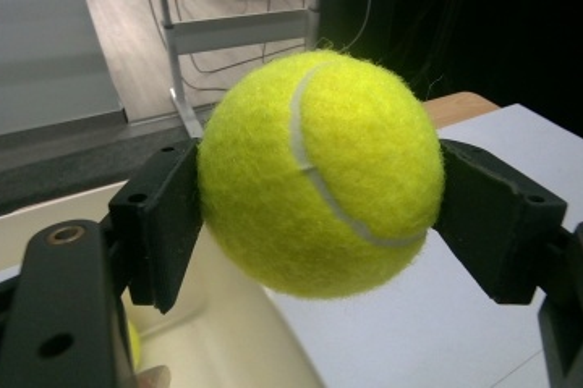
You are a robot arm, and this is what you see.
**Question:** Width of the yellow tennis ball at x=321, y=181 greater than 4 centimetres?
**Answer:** Yes

